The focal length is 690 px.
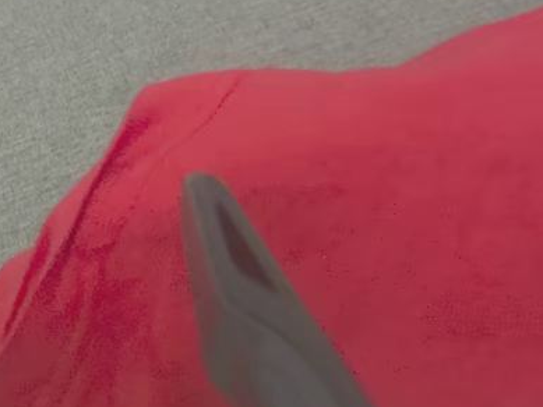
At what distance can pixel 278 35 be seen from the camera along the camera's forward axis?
0.221 meters

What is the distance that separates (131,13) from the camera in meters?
0.230

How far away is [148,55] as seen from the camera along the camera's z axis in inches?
8.56

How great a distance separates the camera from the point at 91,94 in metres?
0.208

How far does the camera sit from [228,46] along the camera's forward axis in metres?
0.218

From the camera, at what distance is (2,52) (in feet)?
0.725

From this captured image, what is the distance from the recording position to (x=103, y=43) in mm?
222

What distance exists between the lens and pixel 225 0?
9.16 inches
